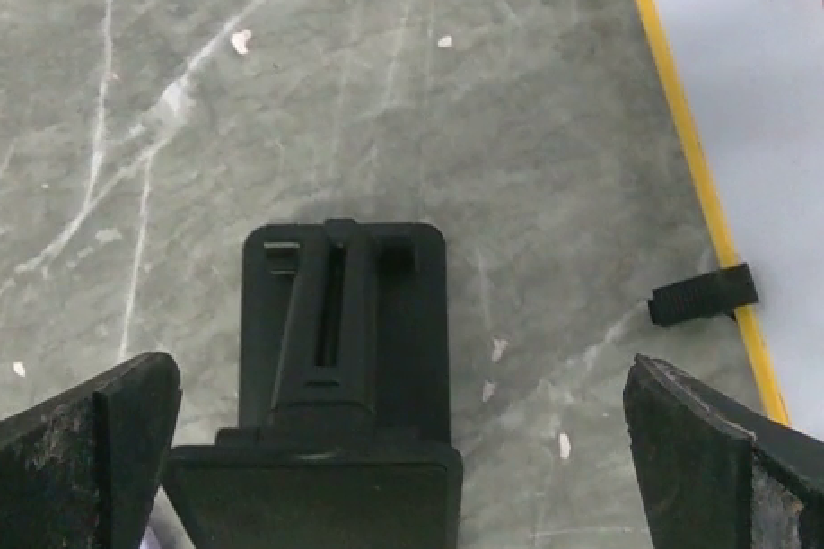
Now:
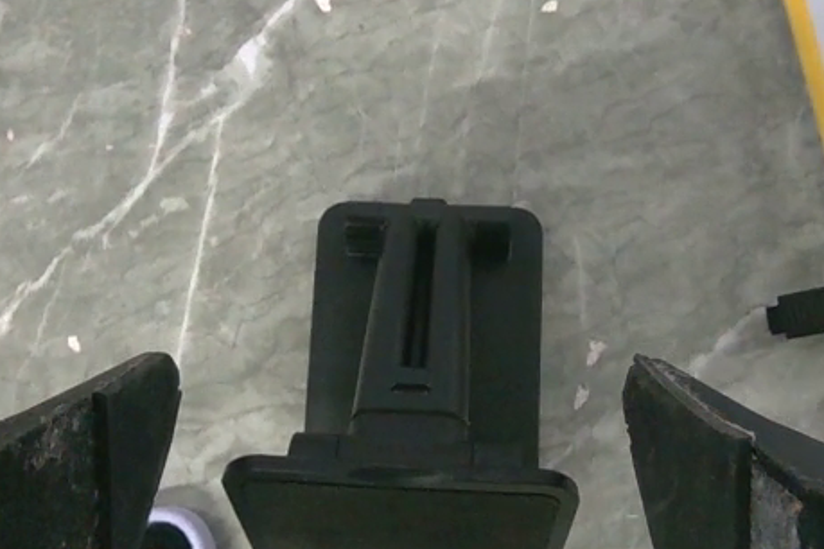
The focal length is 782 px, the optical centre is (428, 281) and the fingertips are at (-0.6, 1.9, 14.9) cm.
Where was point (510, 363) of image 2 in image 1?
[417, 361]
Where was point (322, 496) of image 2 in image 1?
[246, 479]
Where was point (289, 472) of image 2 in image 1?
[213, 458]
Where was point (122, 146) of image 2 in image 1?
[58, 184]
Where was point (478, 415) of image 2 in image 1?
[384, 406]
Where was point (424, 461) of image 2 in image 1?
[332, 444]
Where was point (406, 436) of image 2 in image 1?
[318, 424]
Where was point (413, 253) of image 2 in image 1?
[326, 269]
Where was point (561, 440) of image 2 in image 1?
[471, 430]
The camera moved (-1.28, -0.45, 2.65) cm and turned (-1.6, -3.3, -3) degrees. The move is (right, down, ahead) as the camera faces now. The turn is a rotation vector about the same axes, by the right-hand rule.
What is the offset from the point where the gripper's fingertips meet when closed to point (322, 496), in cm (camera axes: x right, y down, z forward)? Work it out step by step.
In image 1: (246, 479)
Lens distortion: small
Corrected for the turn = (246, 479) rotated by (1.6, 3.3, 3) degrees = (285, 445)
Shift in y = 445 − 496 = -51 px
Pixels from centre = 445 − 281 = 164 px
Depth = (focal length × move down − pixels from centre × move ahead) ÷ shift = (782 × (-0.45) − 164 × 2.65) ÷ (-51) = (-351.9 − 434.6) ÷ (-51) = -786.5 ÷ (-51) = 15.4 cm
Right of the camera = (x − centre x) × depth ÷ focal length = (322 − 428) × 15.4 ÷ 782 = -2.1 cm
Down from the camera = (y − centre y) × depth ÷ focal length = (496 − 281) × 15.4 ÷ 782 = 4.2 cm
From the fingertips = (right, down, depth) − fingertips = (-2.1, 4.2, 15.4) − (-0.6, 1.9, 14.9) = (-1.5, 2.3, 0.5) cm
Would closing now pinch that exact spot? no
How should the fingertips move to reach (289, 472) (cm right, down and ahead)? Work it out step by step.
In image 1: (213, 458)
Lens distortion: small
Corrected for the turn = (213, 458) rotated by (1.6, 3.3, 3) degrees = (254, 423)
Shift in y = 423 − 472 = -49 px
Pixels from centre = 423 − 281 = 142 px
Depth = (focal length × move down − pixels from centre × move ahead) ÷ shift = (782 × (-0.45) − 142 × 2.65) ÷ (-49) = (-351.9 − 376.3) ÷ (-49) = -728.2 ÷ (-49) = 14.9 cm
Right of the camera = (x − centre x) × depth ÷ focal length = (289 − 428) × 14.9 ÷ 782 = -2.6 cm
Down from the camera = (y − centre y) × depth ÷ focal length = (472 − 281) × 14.9 ÷ 782 = 3.6 cm
From the fingertips = (right, down, depth) − fingertips = (-2.6, 3.6, 14.9) − (-0.6, 1.9, 14.9) = (-2.0, 1.7, 0.0) cm
Would closing now pinch that exact spot? maybe
